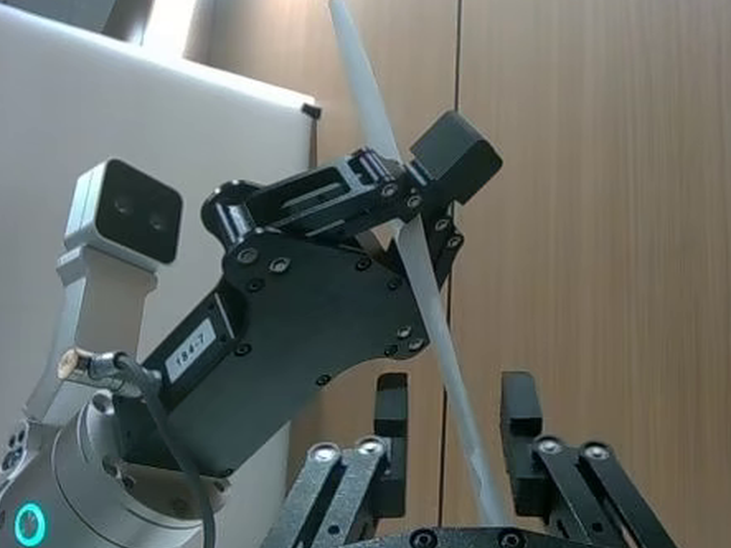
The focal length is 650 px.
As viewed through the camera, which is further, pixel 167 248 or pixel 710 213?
pixel 710 213

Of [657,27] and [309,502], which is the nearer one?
[309,502]

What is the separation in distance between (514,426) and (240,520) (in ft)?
2.637

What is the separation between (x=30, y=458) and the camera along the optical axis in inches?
9.40

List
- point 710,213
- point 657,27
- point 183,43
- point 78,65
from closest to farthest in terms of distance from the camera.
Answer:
point 710,213 < point 657,27 < point 78,65 < point 183,43

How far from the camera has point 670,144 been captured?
1.435ft

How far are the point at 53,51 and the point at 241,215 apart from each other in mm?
739

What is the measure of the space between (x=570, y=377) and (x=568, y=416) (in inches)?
1.21

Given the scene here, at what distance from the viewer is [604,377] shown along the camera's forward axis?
0.470 meters

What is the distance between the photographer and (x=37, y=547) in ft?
0.668

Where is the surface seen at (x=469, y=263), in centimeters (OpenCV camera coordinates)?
(10.1, -1.1, 62.3)

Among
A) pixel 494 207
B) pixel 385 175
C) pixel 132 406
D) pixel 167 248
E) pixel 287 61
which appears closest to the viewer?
pixel 385 175

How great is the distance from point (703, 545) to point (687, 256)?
18.4cm

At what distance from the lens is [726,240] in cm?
39.5

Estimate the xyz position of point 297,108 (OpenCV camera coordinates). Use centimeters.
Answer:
(-9.8, -24.4, 95.5)

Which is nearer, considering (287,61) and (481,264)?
(481,264)

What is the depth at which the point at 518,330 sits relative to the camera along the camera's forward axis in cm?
55.5

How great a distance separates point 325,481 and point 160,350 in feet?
0.268

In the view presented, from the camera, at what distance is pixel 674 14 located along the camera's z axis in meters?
0.444

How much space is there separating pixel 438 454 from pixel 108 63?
612 millimetres

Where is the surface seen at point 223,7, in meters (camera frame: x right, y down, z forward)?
(-0.327, -0.618, 1.508)

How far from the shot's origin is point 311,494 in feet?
0.472

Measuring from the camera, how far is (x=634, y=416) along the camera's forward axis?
1.457 feet
